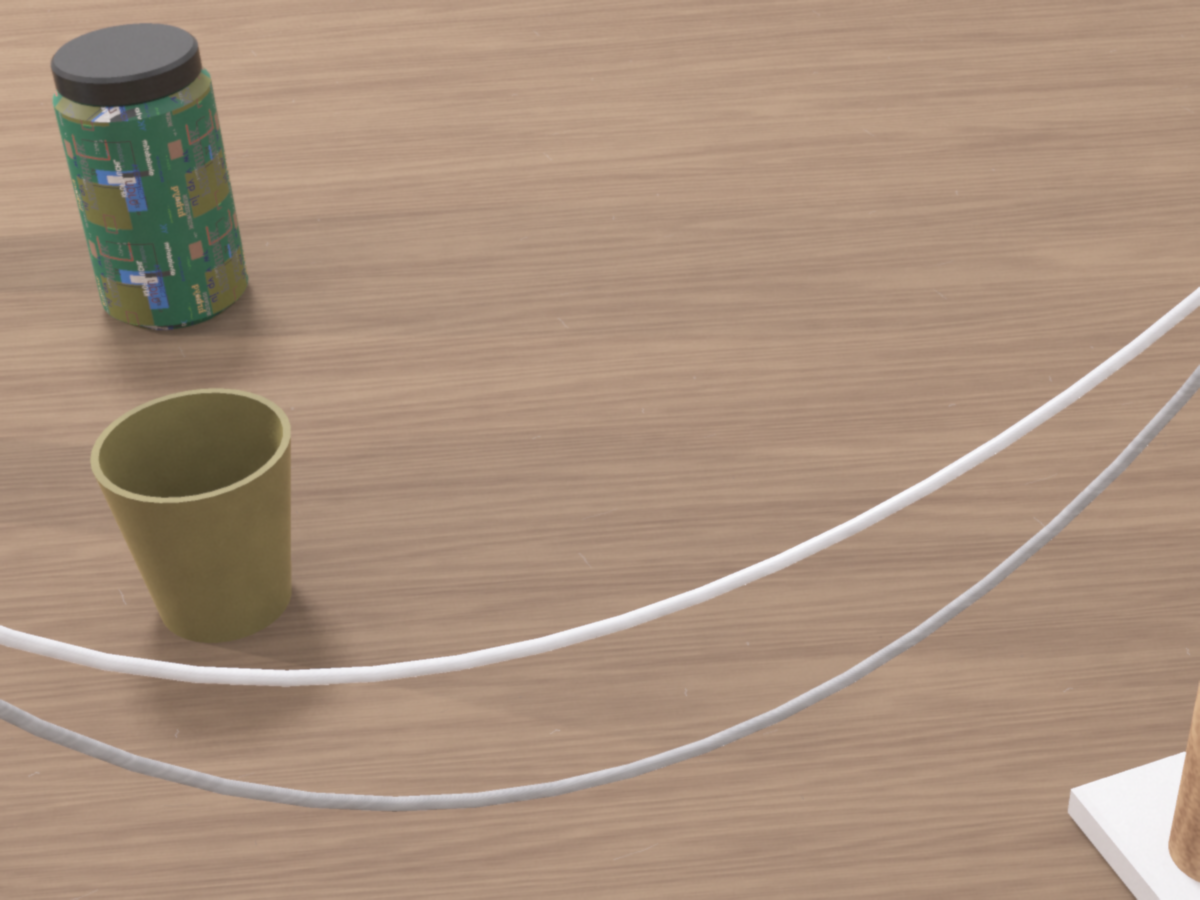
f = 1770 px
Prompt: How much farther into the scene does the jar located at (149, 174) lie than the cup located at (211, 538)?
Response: by 184 millimeters

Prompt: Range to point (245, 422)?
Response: Around 711 millimeters.

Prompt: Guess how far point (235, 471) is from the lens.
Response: Looks like 723 millimeters.

